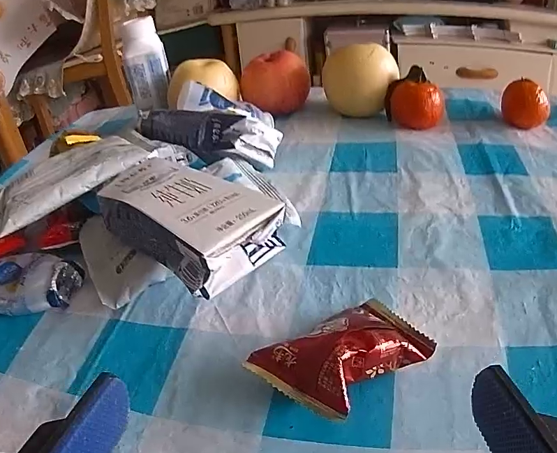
Less than 90 centimeters between the lens and the point at (487, 84)?
a: Yes b: No
b

Less than 16 centimeters between the lens and the point at (470, 241)?
a: Yes b: No
b

Less than 69 centimeters between the lens and the point at (451, 114)?
a: No b: Yes
b

Less than 8 centimeters between the lens and the point at (348, 428)?
a: Yes b: No
b

Less than 50 centimeters between the lens and the point at (11, 263)?
a: Yes b: No
a

Less than 60 centimeters between the lens and the point at (441, 164)?
a: No b: Yes
b

Find the depth of the point at (89, 189).
a: 54.4 centimeters b: 28.5 centimeters
b

